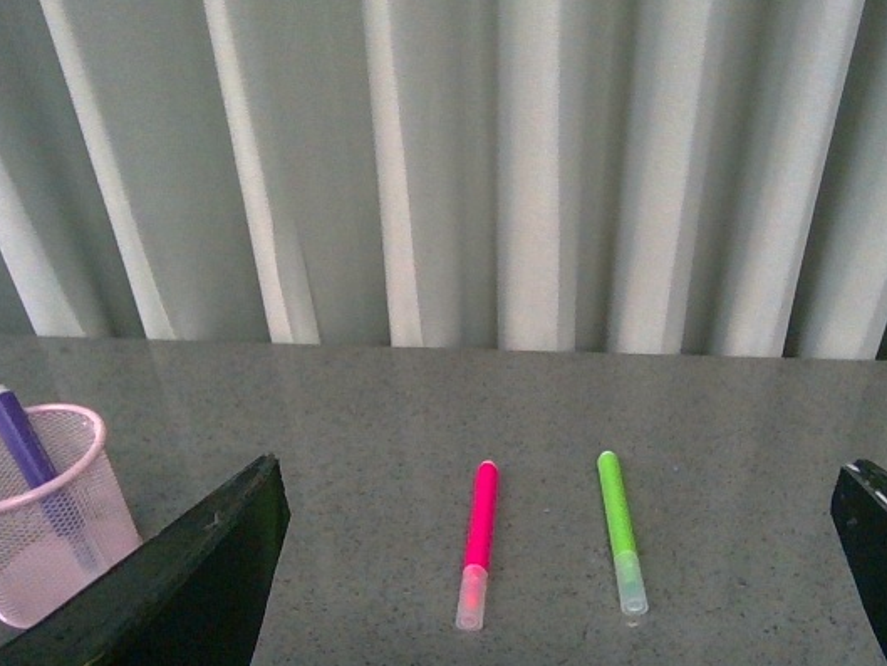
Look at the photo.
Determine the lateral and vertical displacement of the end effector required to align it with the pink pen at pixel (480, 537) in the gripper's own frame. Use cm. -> Left 1.7 centimetres, then down 25.9 centimetres.
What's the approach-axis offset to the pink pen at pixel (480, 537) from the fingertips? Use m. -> Around 0.226 metres.
